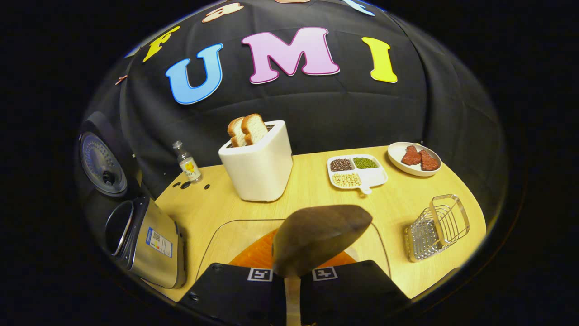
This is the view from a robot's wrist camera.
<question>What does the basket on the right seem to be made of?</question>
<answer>Metal wire</answer>
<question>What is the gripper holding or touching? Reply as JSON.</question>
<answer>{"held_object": "brown wooden utensil, like a spoon or spatula"}</answer>
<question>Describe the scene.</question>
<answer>A light wood table holds a white toaster with bread in it, a small bottle, a sectioned dish of small items, a plate of reddish-brown food and a wire basket. A metallic container stands on the left, and a brown wooden utensil is in the foreground. Behind the table, colorful letters hang on a dark cloth.</answer>
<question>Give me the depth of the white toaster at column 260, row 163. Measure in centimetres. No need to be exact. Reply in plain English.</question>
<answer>It's about 29 cm away.</answer>
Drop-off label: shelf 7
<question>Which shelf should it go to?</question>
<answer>It should go to shelf 7.</answer>
